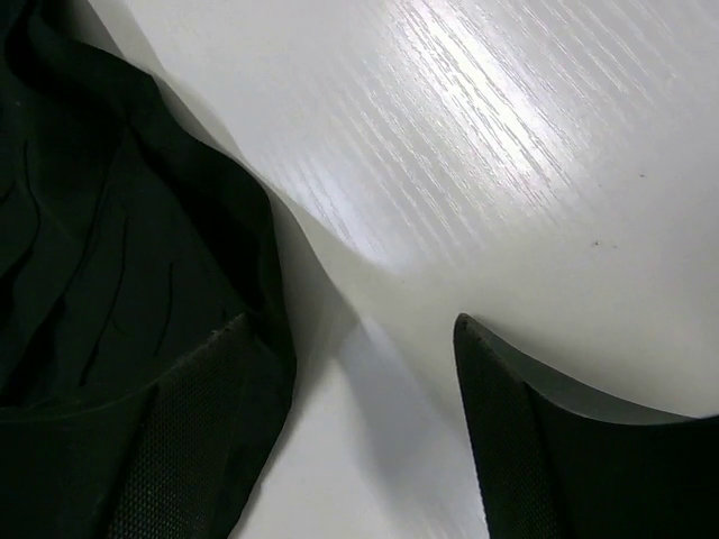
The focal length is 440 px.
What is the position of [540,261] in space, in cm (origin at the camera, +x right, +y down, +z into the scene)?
(5.3, -0.2, 13.7)

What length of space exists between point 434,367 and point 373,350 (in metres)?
0.03

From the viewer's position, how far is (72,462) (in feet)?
0.19

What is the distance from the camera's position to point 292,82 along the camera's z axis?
175 millimetres

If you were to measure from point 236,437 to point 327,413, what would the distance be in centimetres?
5.4

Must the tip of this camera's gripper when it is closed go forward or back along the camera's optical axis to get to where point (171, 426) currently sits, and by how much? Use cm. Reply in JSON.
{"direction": "back", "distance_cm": 6.1}

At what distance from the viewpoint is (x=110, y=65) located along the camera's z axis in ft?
0.70

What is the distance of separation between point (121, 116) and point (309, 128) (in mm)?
113

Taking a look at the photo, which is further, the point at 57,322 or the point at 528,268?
the point at 57,322

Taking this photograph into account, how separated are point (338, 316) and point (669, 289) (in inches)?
4.39

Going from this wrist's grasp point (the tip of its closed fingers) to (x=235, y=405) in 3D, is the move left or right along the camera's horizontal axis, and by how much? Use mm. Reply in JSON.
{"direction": "left", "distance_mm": 33}

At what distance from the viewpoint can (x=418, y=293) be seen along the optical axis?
15.8 centimetres

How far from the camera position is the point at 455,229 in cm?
14.9

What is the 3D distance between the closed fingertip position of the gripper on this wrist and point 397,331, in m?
0.02

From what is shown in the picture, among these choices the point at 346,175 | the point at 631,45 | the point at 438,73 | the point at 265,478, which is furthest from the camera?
the point at 265,478

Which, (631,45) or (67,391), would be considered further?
(67,391)

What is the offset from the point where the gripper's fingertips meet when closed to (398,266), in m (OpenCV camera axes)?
(0.016, -0.019, 0.012)

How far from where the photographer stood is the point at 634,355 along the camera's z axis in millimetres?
127

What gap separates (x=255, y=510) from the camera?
215mm

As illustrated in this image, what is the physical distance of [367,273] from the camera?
0.17 metres

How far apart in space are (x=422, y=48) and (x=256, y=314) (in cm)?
11.8

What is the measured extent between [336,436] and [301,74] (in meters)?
0.15

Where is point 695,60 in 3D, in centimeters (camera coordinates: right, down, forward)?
(8.4, -5.3, 11.2)

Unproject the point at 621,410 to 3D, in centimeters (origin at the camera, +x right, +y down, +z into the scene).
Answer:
(4.0, 2.3, 7.0)

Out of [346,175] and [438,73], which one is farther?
[346,175]

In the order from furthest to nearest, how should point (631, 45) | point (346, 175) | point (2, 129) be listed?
point (2, 129) > point (346, 175) > point (631, 45)

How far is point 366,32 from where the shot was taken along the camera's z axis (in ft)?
0.52
